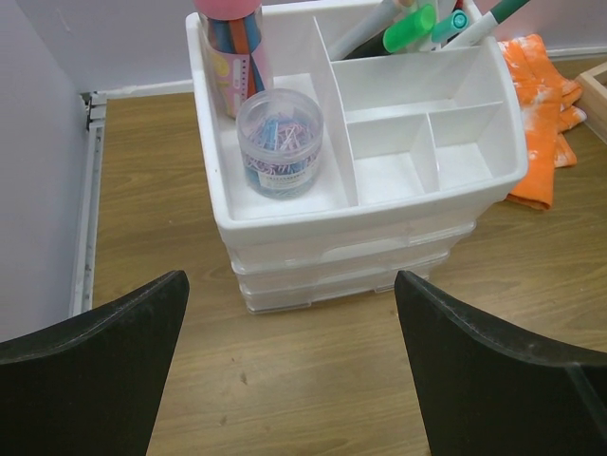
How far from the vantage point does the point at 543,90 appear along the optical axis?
0.550 metres

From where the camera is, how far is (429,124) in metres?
0.270

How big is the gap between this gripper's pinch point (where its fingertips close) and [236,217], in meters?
0.135

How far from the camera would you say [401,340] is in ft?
1.457

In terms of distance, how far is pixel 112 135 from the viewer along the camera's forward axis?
1.819 feet

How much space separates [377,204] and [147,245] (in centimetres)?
33.9

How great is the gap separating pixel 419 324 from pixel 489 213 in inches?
18.42

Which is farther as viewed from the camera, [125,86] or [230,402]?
[125,86]

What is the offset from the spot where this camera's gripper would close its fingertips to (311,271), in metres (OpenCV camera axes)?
(0.011, 0.018, 0.201)

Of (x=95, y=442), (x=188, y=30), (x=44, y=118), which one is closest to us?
(x=95, y=442)

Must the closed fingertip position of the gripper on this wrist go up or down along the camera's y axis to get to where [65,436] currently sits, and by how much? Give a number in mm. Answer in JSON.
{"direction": "down", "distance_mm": 23}

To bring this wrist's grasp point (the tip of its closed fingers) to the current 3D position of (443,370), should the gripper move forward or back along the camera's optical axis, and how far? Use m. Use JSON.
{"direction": "back", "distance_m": 0.049}

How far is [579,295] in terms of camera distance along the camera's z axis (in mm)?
478

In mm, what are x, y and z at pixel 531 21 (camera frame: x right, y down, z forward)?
(384, -358, 625)

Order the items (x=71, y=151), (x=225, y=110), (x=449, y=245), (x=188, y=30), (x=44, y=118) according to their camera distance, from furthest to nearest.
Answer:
(x=71, y=151) > (x=44, y=118) > (x=449, y=245) > (x=225, y=110) > (x=188, y=30)

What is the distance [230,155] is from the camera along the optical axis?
0.952 feet

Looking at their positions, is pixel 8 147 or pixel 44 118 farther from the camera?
pixel 44 118

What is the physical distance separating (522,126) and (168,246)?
41.0 cm

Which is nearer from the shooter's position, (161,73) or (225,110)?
(225,110)

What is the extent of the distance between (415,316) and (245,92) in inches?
8.77

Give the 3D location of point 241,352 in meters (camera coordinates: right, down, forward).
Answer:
(-0.075, 0.139, 0.430)

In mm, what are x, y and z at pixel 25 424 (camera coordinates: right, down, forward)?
(-50, 34, 65)

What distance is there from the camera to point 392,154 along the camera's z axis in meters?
0.305

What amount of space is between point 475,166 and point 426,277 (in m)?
0.200

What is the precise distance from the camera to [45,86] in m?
0.507

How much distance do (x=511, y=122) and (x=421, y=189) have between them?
0.081 meters

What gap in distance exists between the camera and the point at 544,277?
1.599ft
